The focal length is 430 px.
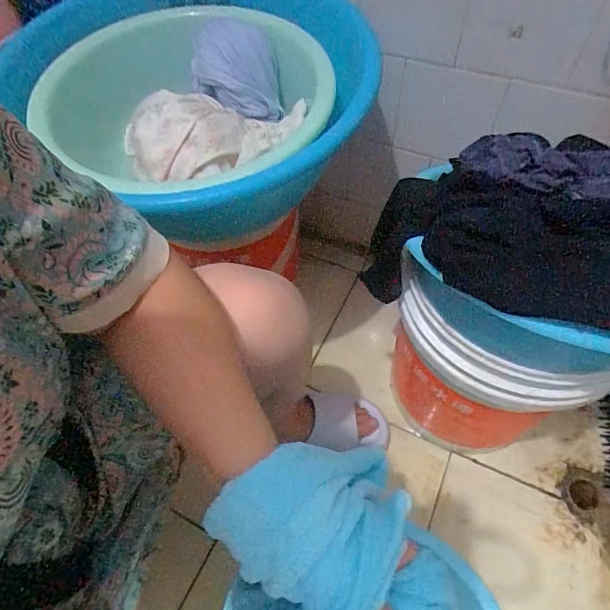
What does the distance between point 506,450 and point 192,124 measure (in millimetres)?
720

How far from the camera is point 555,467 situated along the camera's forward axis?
0.73m

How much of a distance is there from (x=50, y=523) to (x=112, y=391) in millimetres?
109

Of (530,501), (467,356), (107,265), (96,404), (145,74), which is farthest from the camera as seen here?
(530,501)

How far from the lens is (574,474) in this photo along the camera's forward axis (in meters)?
0.73

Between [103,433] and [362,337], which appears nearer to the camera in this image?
[103,433]

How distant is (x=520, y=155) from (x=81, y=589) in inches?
23.91

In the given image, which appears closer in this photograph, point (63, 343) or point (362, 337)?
point (63, 343)

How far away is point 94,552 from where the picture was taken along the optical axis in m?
0.40

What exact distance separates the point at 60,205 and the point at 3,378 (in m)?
0.11

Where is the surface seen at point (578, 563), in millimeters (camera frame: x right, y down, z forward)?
(419, 396, 656)

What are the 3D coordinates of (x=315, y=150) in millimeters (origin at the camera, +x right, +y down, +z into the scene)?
(11, -157, 435)

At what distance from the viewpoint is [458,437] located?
28.04 inches

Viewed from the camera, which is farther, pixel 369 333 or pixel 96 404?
pixel 369 333

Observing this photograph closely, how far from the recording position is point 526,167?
466 mm

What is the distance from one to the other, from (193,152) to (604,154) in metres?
0.47

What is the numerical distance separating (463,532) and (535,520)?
0.385 ft

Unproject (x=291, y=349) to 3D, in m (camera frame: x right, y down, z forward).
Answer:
(-0.013, 0.041, 0.395)

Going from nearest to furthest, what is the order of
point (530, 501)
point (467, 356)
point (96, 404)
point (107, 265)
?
point (107, 265), point (96, 404), point (467, 356), point (530, 501)

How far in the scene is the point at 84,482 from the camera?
380mm

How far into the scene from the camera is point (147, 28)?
1.941ft

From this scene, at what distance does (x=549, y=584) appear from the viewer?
0.65m

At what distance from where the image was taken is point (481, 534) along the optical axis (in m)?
0.69
